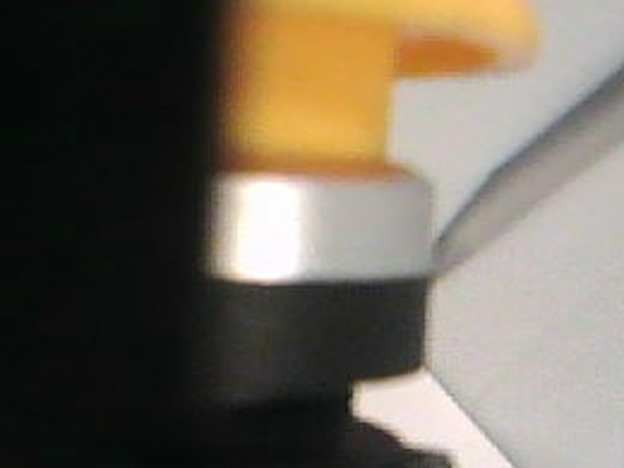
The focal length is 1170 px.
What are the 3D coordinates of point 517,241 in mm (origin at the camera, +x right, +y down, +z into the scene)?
(84, 4, 501)

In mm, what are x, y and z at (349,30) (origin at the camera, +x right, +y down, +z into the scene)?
(2, -12, 73)

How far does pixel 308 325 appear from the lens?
0.073 meters

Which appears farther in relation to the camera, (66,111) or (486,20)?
(486,20)

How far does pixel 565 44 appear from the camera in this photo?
445mm

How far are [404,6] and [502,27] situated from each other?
1.2 cm

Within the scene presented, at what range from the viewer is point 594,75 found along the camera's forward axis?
446 millimetres

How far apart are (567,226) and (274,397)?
42.1cm

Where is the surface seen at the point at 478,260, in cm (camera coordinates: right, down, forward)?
(7.1, 1.2, 51.9)

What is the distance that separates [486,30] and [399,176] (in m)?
0.012

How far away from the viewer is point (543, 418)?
0.536m

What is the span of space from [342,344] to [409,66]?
0.087 feet

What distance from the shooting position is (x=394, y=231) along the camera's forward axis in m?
0.076

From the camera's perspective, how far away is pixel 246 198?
0.071 meters

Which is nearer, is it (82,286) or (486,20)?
(82,286)

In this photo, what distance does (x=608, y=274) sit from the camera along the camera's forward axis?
478mm

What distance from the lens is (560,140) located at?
47.7 centimetres

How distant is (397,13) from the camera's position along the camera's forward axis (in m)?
0.074

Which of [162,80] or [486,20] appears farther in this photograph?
[486,20]
